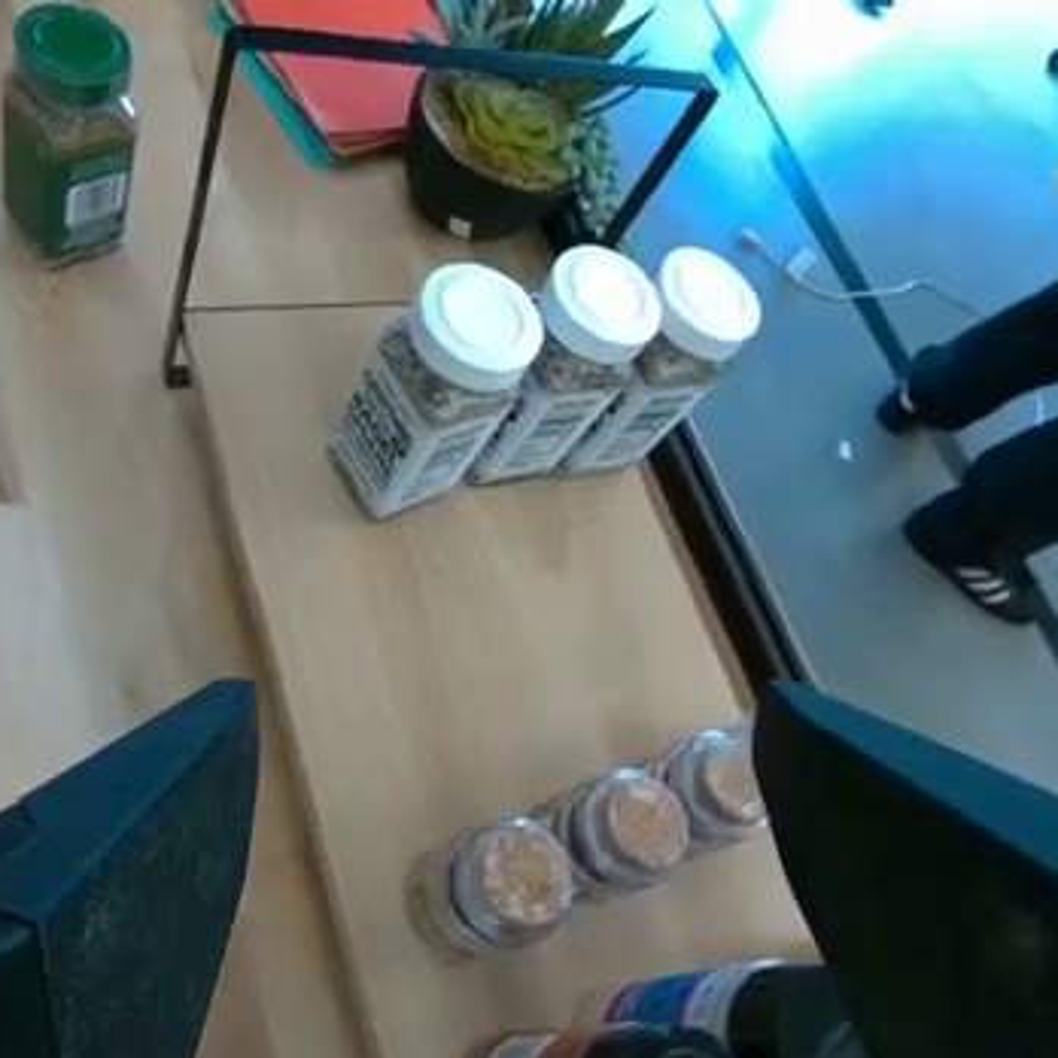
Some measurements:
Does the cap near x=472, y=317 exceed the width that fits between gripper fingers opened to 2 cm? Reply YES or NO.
YES
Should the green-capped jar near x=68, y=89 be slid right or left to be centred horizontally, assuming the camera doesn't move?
right
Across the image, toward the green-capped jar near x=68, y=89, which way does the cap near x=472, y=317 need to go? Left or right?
left
